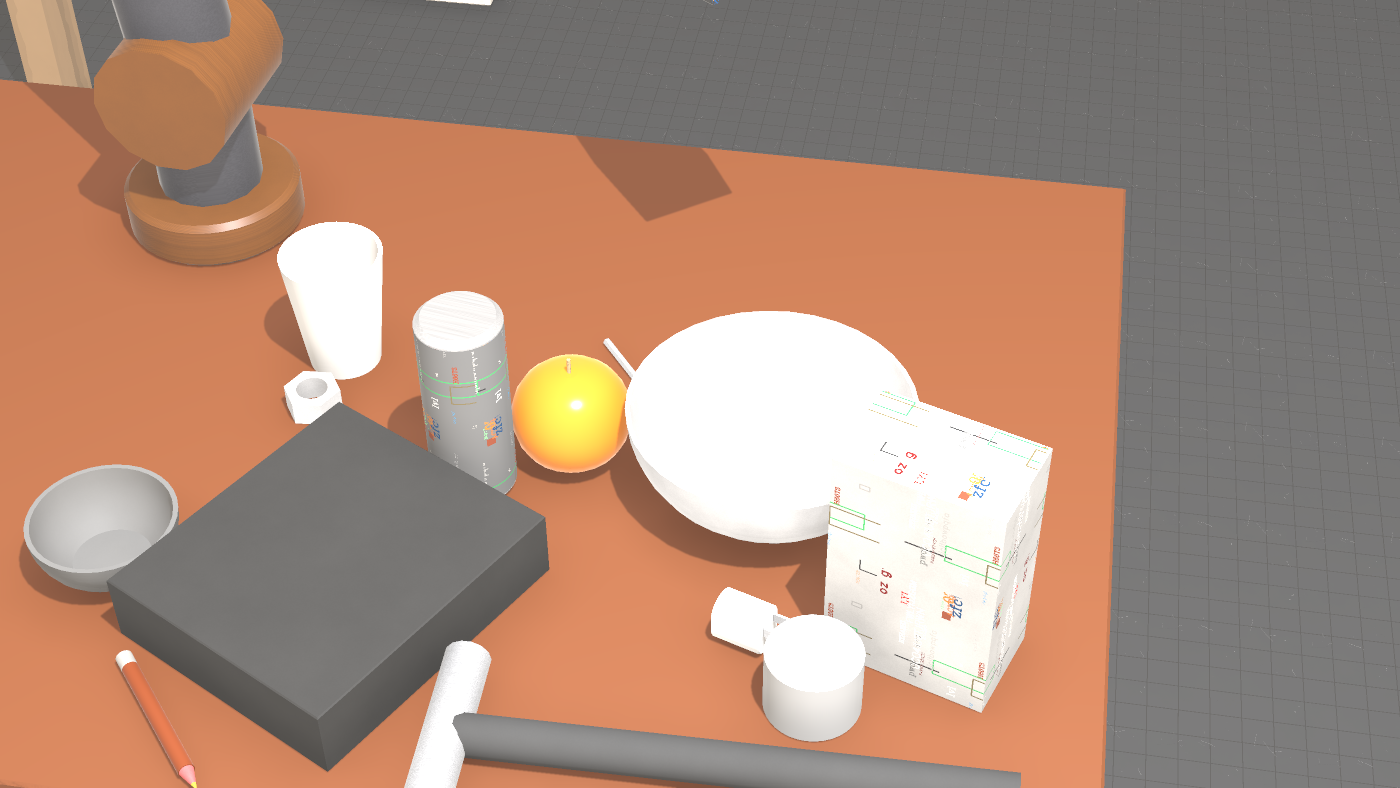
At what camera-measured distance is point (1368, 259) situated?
8.555 feet

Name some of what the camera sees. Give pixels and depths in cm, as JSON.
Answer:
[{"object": "box", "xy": [934, 544], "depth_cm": 110.3}, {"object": "plug", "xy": [744, 619], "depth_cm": 118.5}]

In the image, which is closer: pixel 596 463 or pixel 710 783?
pixel 710 783

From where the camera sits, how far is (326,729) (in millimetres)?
1121

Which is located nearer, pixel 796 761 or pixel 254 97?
pixel 796 761

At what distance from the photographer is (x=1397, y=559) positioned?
2.23 metres

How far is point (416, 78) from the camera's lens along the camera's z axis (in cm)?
291.4

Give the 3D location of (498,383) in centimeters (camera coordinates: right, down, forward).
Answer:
(-11.9, -0.6, 123.4)

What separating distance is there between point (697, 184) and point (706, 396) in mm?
259

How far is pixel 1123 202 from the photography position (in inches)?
59.74

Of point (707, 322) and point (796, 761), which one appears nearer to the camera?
point (796, 761)

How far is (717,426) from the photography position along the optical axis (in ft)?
4.35

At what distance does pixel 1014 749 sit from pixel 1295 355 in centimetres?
144.7

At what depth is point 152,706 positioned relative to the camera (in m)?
1.16

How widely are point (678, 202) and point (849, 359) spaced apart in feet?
0.85

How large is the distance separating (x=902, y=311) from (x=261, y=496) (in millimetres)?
456

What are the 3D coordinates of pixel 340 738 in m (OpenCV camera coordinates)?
(-0.195, 0.187, 1.137)

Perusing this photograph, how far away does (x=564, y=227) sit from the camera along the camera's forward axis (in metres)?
1.50
